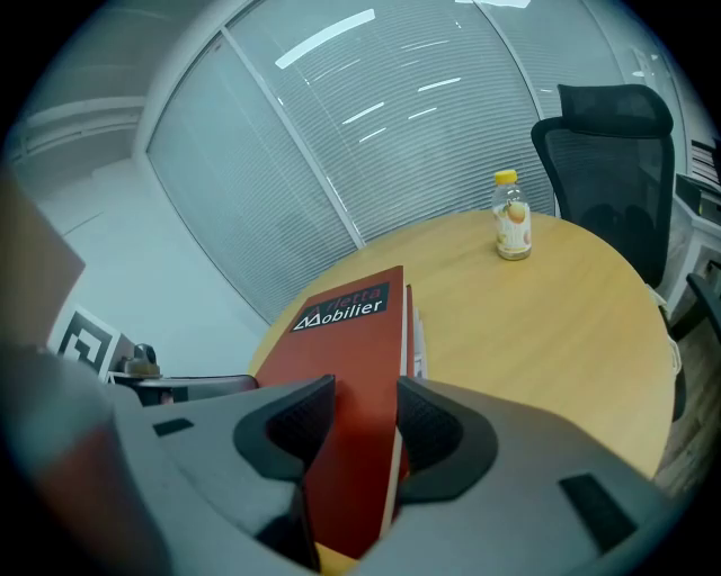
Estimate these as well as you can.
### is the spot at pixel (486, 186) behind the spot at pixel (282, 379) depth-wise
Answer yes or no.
yes

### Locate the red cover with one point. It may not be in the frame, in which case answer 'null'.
(350, 339)

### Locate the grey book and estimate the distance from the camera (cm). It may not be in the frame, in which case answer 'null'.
null

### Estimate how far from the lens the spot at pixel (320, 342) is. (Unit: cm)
14.4 cm

